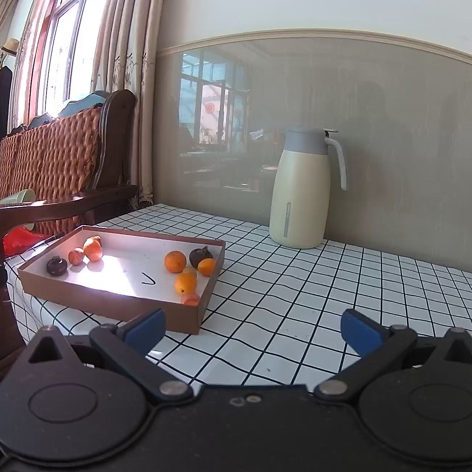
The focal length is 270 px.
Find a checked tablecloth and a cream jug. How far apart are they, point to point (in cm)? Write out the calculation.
Checked tablecloth: pixel (334, 291), depth ≈ 45.0 cm
Cream jug: pixel (301, 191), depth ≈ 55.9 cm
Offset across the image ≈ 19.7 cm
Depth offset = 55.9 − 45.0 = 10.9 cm
Distance = √(offset across the image² + depth offset²) = √(19.7² + 10.9²) = 22.5 cm
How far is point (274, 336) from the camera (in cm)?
33.6
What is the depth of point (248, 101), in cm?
67.8
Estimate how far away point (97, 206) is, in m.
0.699
